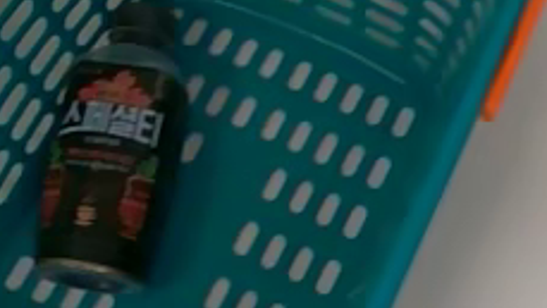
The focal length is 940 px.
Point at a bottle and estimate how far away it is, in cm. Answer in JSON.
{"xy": [111, 149], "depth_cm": 50.3}
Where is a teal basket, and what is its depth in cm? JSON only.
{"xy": [390, 185], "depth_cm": 57.4}
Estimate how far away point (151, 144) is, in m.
0.51
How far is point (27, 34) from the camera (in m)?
0.50
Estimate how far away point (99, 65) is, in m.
0.52
